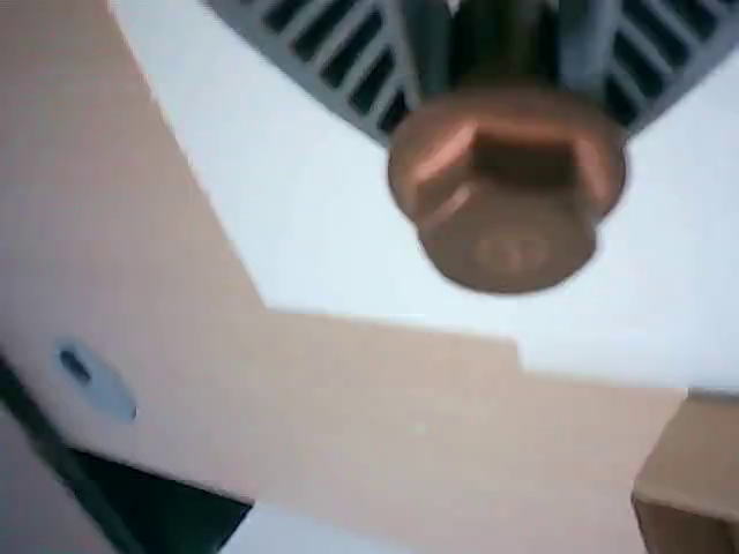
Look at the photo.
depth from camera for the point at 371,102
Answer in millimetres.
about 88 millimetres
